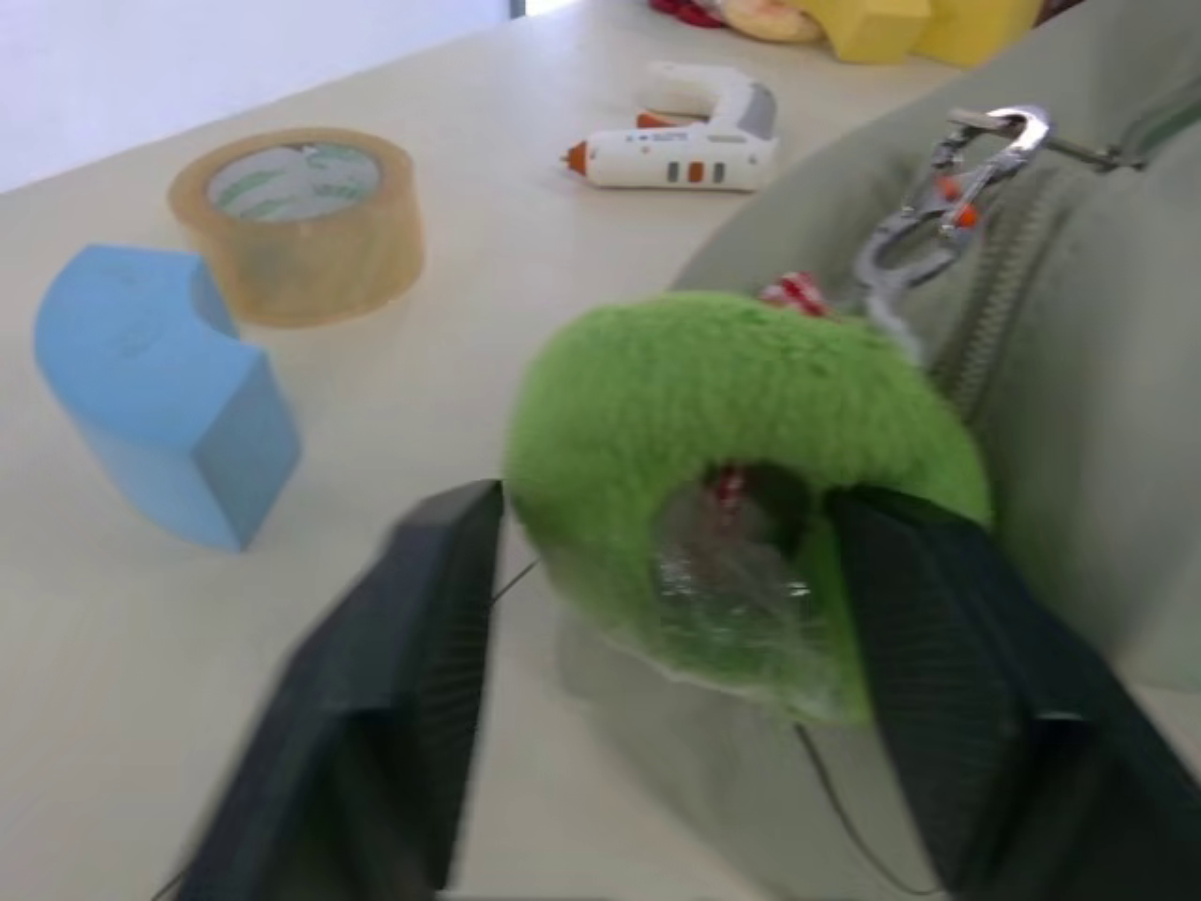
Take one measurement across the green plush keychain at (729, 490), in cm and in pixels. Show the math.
True span ≈ 5.6 cm
Edges: (632, 650), (834, 320)
Apparent span = sqrt((834 - 632)^2 + (650 - 320)^2) = 387 px
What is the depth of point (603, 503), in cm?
10.0
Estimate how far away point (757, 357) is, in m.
0.092
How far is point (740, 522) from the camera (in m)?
0.105
